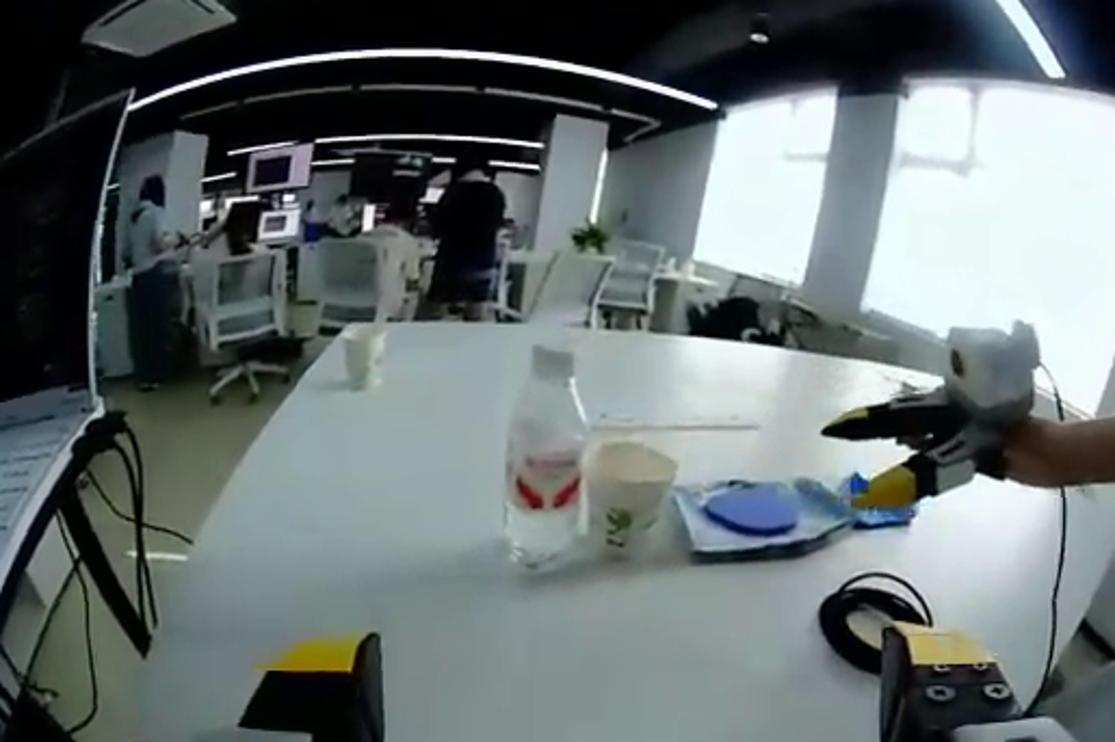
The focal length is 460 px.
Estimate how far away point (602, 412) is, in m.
0.675
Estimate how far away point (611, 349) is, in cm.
101.7
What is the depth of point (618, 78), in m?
3.372
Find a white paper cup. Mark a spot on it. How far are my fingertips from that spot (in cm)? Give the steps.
Where the fingertips would meet: at (608, 616), depth ≈ 12.4 cm
White paper cup: at (628, 472), depth ≈ 36.3 cm
Ahead = object depth − fingertip depth = 36.3 − 12.4 = 23.9 cm
Right of the fingertips ≈ 1.2 cm
Down from the fingertips ≈ -2.5 cm
Distance = √(ahead² + right² + down²) = √(23.9² + 1.2² + (-2.5)²) = 24.1 cm
